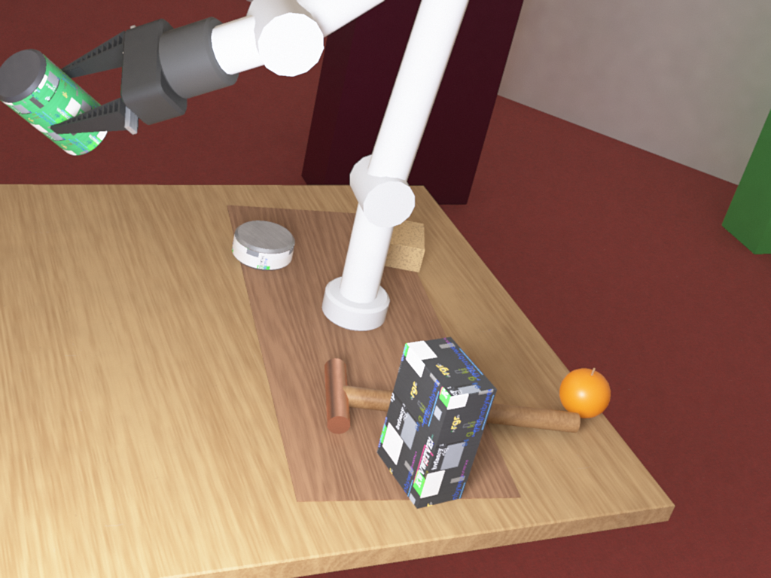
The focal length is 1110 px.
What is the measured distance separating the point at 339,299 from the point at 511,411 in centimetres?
27.4

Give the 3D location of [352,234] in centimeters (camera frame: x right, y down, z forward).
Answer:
(-4.2, -7.0, 141.8)

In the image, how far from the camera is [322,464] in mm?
1227

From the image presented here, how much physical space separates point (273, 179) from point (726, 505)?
62.81 inches

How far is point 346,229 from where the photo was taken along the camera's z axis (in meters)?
1.681

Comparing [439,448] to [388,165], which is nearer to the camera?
[439,448]

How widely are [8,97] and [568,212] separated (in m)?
2.555

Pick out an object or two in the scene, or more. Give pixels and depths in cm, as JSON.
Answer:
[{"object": "hammer", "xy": [381, 400], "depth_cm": 131.2}]

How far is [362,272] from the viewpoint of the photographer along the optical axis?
4.687 feet

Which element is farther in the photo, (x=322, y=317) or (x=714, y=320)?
(x=714, y=320)

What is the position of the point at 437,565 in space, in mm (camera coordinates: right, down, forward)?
(98, 527, 2110)

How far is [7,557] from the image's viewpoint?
1.032m

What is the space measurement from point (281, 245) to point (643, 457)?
131.3 centimetres

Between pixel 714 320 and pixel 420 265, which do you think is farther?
pixel 714 320

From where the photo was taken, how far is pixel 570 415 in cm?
135.7

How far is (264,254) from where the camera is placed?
151.7 centimetres

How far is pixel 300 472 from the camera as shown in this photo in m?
1.209

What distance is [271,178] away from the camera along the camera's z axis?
10.809ft
